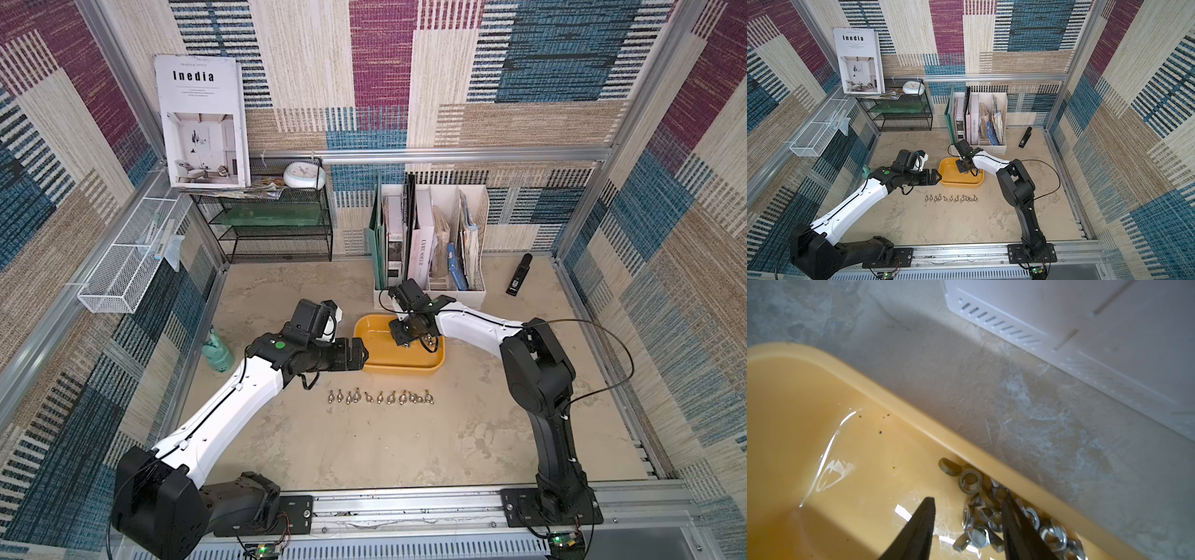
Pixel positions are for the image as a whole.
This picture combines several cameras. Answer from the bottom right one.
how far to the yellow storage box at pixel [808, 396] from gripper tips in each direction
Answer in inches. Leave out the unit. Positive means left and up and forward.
(3.9, 2.2, 1.2)
